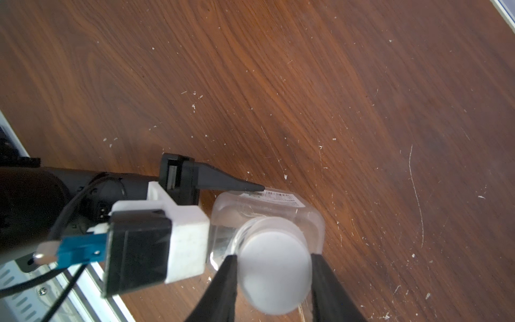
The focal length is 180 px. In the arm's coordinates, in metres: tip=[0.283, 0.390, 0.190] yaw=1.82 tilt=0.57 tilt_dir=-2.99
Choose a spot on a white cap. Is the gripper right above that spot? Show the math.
White cap: pixel (274, 257)
Where the gripper would land: (267, 265)
Gap right in the picture ≈ 0.003 m
Gap up in the picture ≈ 0.007 m
Picture right, in the arm's axes = (cos(yaw), sin(yaw)) = (cos(1.82), sin(1.82)) = (-0.247, 0.969)
Picture up, in the arm's axes = (-sin(yaw), cos(yaw)) = (-0.969, -0.247)
Move = gap right × picture right + gap up × picture up = 0.003 × (-0.247, 0.969) + 0.007 × (-0.969, -0.247) = (-0.008, 0.001) m
Goal = tip + move = (0.283, 0.390) + (-0.008, 0.001) = (0.275, 0.391) m
Length of the move = √((-0.008)² + 0.001²) = 0.008 m
Lined up (within 0.02 m)? 0.008 < 0.02, so yes
